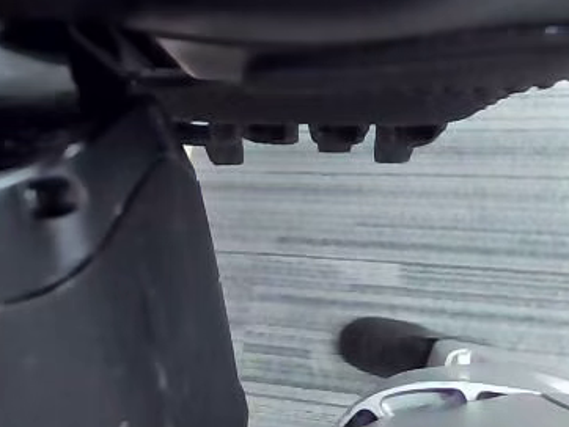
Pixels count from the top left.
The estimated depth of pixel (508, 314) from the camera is 54 cm.
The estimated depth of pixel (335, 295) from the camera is 59 cm.
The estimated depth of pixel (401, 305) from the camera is 57 cm.
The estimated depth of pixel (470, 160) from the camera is 60 cm.
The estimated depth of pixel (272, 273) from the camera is 62 cm.
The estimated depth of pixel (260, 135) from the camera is 10 cm.
